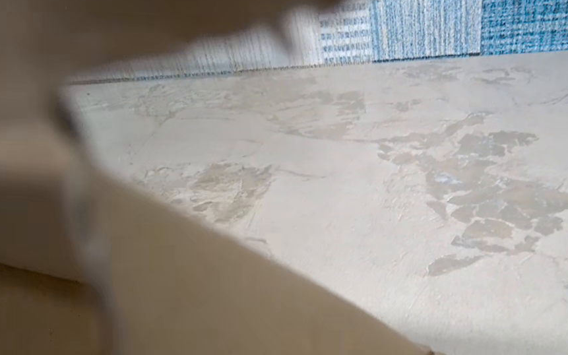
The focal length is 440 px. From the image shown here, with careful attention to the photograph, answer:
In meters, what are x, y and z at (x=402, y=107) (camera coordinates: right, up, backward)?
(0.119, 0.063, -0.443)

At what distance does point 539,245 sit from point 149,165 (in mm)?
351

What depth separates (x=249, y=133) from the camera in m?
0.470

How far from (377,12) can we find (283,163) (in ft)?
0.878

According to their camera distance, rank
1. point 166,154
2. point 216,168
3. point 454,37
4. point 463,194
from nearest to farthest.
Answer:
point 463,194 → point 216,168 → point 166,154 → point 454,37

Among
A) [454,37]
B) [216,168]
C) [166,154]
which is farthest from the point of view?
[454,37]

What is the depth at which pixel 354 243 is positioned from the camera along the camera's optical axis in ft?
0.948

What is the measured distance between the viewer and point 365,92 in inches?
19.28

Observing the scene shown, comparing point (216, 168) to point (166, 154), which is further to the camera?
point (166, 154)

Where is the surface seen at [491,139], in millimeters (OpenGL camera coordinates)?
(173, 29, -356)

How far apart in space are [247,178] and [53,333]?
0.229 meters

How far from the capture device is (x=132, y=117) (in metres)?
0.578

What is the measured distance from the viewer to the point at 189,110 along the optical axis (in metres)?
0.555

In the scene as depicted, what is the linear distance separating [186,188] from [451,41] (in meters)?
0.360

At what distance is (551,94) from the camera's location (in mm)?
395

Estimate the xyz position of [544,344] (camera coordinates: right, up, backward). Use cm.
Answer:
(12.7, -7.5, -19.1)

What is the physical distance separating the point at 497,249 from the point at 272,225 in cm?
15.6

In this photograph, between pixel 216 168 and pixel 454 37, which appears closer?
pixel 216 168

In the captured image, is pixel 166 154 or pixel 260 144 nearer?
pixel 260 144

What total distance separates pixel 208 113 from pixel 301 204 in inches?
9.14

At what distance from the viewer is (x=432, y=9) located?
1.780ft

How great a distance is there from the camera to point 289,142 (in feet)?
1.425

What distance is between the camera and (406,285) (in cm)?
24.6
